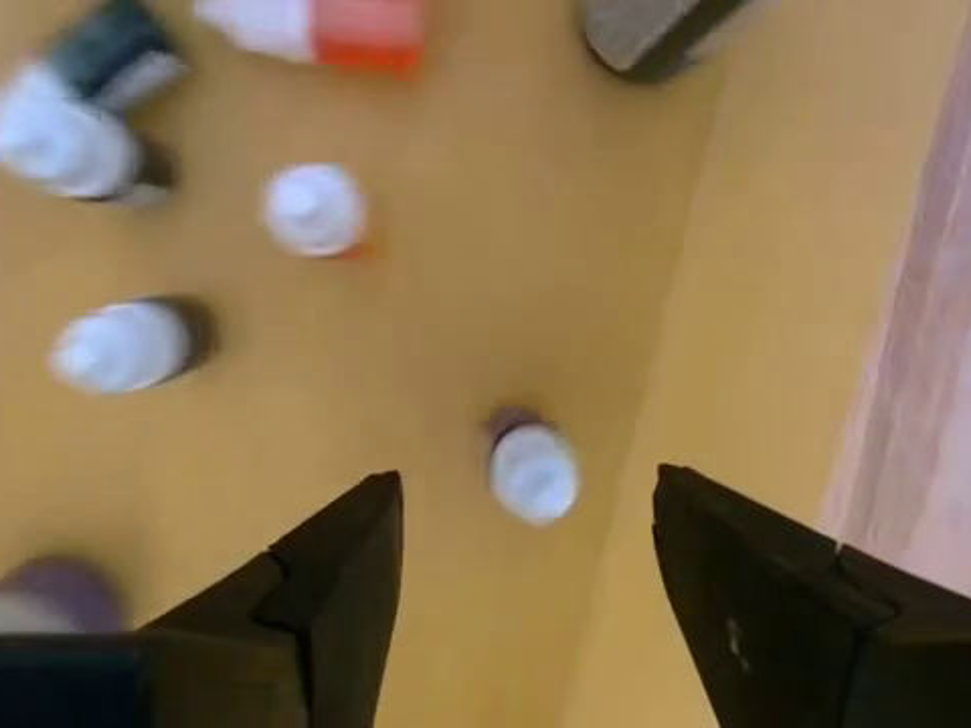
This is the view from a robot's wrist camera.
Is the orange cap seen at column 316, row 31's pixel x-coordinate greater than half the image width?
no

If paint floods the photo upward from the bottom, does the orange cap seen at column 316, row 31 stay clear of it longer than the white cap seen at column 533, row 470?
yes

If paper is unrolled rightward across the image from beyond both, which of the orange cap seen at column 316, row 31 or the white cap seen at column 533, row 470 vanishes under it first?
the orange cap

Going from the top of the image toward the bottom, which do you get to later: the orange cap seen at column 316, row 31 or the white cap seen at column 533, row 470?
the white cap

